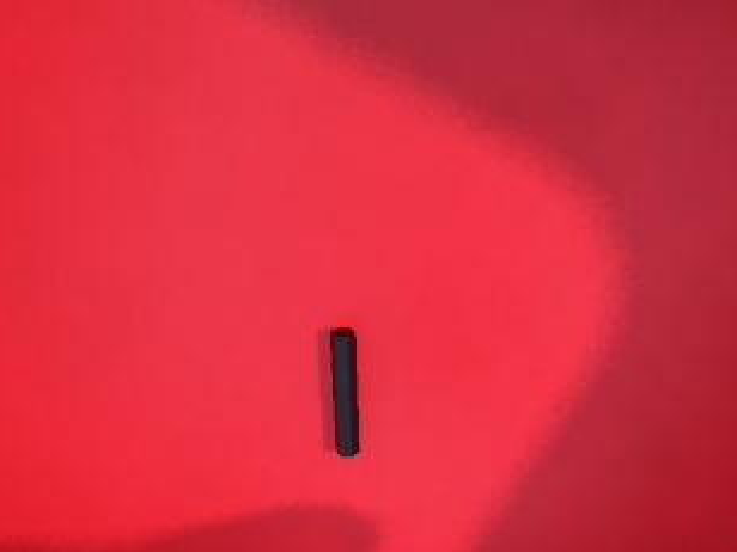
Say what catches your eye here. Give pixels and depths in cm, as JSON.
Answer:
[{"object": "bin", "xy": [599, 273], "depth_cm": 17.0}]

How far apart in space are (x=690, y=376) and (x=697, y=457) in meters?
0.023

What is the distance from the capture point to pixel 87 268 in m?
0.187

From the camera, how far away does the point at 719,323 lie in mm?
169

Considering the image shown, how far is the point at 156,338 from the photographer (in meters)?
0.191

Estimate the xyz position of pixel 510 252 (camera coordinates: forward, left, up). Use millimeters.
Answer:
(171, -31, 5)

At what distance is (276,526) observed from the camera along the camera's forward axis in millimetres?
205

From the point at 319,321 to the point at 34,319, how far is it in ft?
0.212

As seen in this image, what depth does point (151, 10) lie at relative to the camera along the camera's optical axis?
16.7 centimetres

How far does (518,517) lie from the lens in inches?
7.65

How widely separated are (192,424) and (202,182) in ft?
0.195

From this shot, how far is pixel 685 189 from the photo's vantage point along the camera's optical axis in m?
0.161

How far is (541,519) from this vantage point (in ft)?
0.635

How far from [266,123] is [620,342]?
89 millimetres

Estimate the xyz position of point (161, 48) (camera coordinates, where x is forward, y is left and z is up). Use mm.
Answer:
(169, 39, 43)
